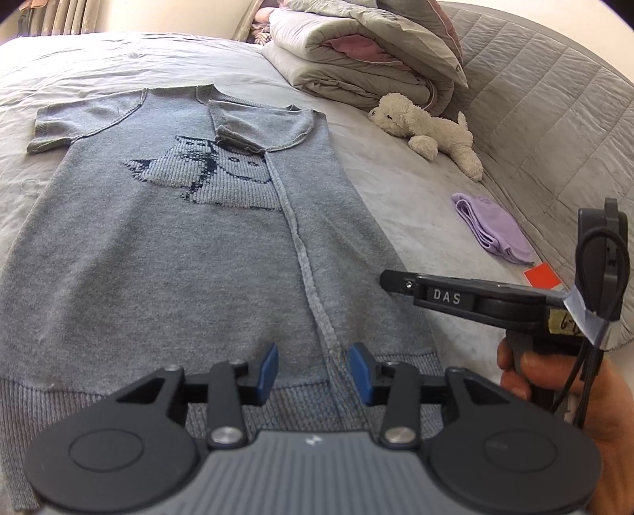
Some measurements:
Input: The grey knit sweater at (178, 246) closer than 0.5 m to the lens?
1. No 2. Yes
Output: 2.
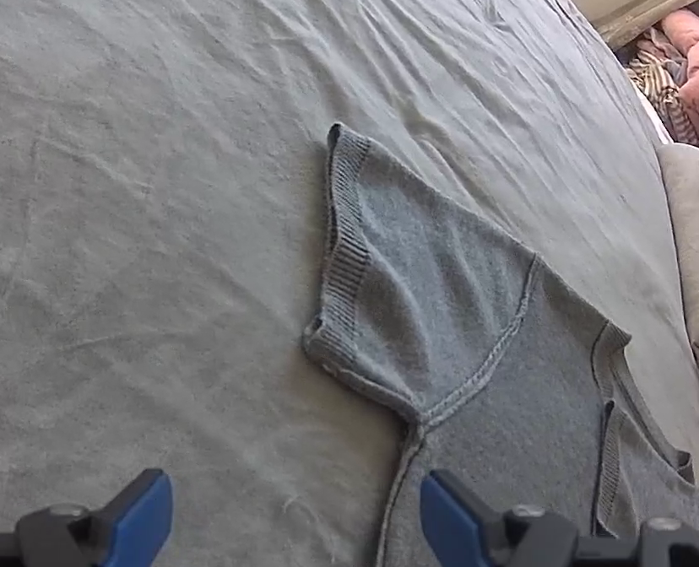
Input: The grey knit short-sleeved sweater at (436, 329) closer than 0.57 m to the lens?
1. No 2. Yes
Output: 2.
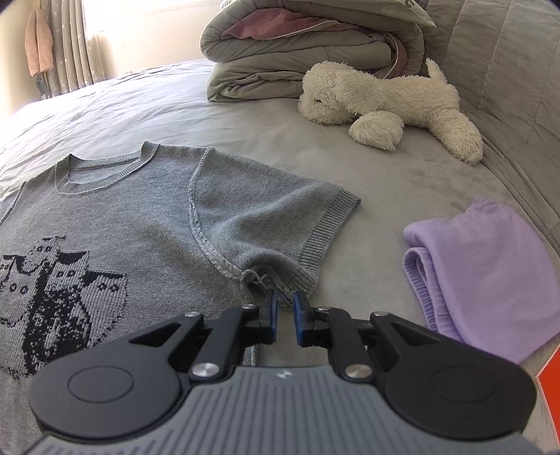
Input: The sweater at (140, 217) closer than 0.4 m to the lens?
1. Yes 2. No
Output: 1.
